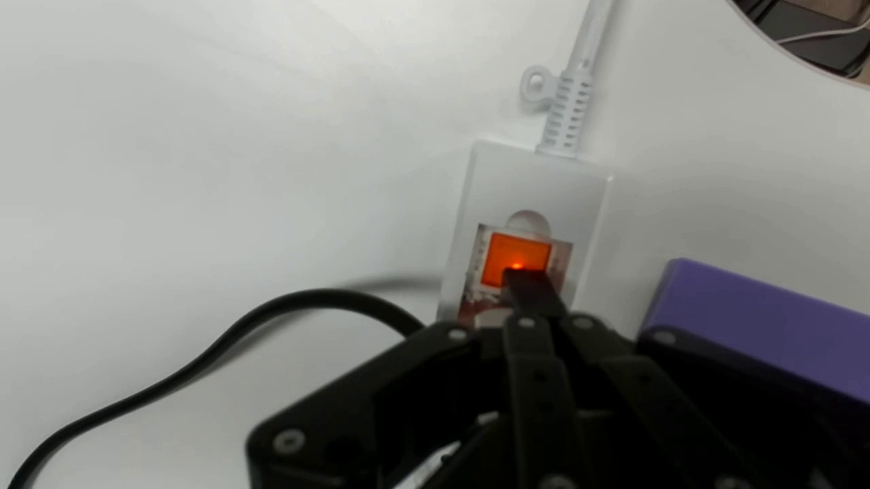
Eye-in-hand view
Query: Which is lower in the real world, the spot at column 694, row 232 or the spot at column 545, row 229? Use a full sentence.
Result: Of the spot at column 694, row 232 and the spot at column 545, row 229, the spot at column 694, row 232 is lower.
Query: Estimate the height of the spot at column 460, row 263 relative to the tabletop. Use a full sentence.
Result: Relative to the tabletop, the height of the spot at column 460, row 263 is 3.9cm.
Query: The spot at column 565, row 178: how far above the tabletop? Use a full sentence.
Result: Measured up from the tabletop, the spot at column 565, row 178 is at 3.9cm.
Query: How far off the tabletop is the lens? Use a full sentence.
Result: The camera is 20.9cm above the tabletop.
